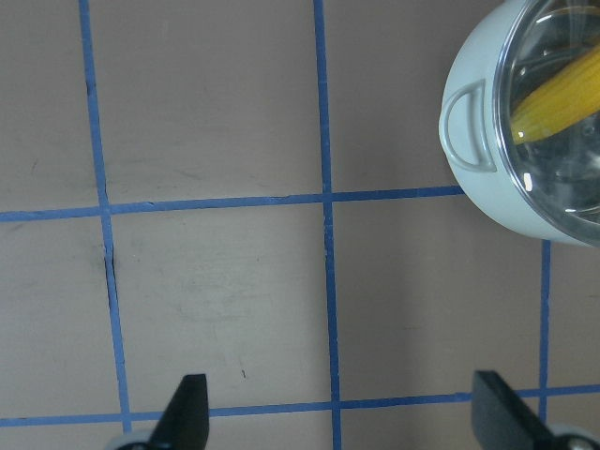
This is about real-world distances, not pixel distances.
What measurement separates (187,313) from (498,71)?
1.255ft

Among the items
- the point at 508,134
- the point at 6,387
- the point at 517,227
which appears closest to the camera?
the point at 508,134

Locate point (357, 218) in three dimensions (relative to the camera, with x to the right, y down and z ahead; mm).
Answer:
(58, -6, 472)

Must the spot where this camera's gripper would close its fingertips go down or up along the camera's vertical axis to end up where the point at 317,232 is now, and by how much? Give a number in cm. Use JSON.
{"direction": "up", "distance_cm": 5.0}

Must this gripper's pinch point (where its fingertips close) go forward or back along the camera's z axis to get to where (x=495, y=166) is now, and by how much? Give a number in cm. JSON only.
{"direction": "forward", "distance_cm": 18.6}

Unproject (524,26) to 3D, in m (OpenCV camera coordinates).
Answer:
(0.165, -0.148, 0.324)

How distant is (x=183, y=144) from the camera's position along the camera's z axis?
460mm

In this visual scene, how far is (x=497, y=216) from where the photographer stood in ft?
1.328

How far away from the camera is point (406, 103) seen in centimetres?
45.9

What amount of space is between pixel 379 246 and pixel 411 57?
202mm

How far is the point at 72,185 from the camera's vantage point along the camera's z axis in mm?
463

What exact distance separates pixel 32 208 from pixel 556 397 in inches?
24.56

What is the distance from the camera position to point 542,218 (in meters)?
0.348

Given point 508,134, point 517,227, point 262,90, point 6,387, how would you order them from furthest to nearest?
point 6,387, point 262,90, point 517,227, point 508,134

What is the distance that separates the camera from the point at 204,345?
486mm

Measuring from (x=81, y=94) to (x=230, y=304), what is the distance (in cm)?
27.2

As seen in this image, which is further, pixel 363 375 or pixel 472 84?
pixel 363 375

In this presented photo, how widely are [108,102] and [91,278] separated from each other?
191 mm

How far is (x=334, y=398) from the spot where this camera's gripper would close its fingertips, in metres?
0.365

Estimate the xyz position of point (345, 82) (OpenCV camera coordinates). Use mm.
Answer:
(44, -149, 455)

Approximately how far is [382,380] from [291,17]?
0.407 m

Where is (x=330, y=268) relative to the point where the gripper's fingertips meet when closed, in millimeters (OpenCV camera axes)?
(17, -10, 318)

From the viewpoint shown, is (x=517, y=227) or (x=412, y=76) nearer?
(x=517, y=227)

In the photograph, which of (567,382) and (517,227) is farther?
(567,382)

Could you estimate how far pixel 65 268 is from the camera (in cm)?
47.4

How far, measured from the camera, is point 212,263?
47.6 cm

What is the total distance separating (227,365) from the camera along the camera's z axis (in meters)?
0.489
